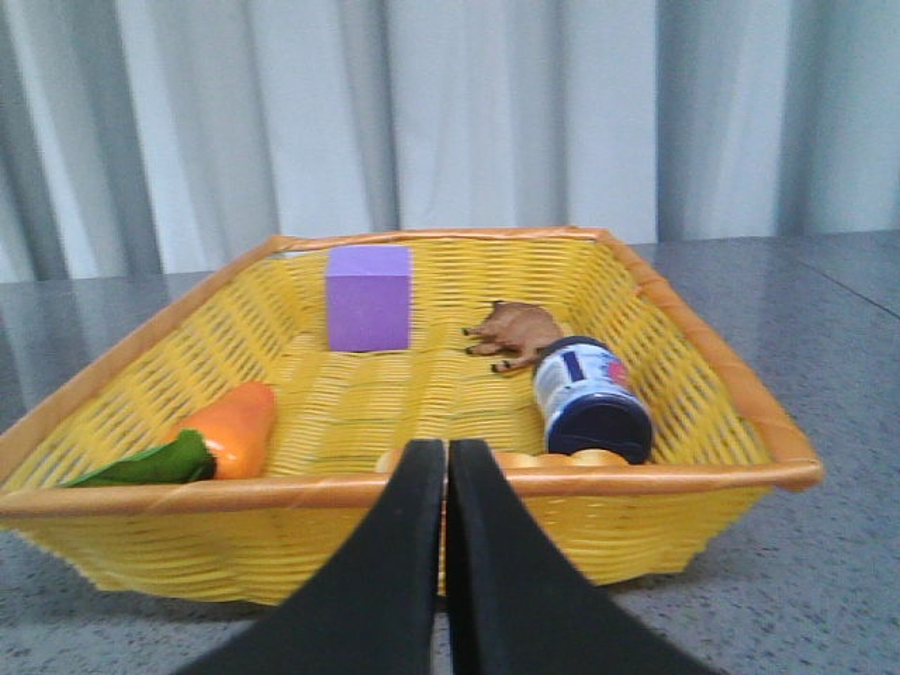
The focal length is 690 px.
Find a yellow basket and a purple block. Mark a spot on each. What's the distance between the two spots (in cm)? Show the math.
Yellow basket: pixel (211, 540), depth: about 23.4 cm
Purple block: pixel (367, 277), depth: about 47.5 cm
Offset in the image plane: about 10.6 cm
Depth offset = 47.5 - 23.4 = 24.1 cm
Total distance = sqrt(offset in the image plane^2 + depth offset^2) = sqrt(10.6^2 + 24.1^2) = 26.3 cm
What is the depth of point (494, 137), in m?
0.722
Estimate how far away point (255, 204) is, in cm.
78.8
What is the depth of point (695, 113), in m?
0.722
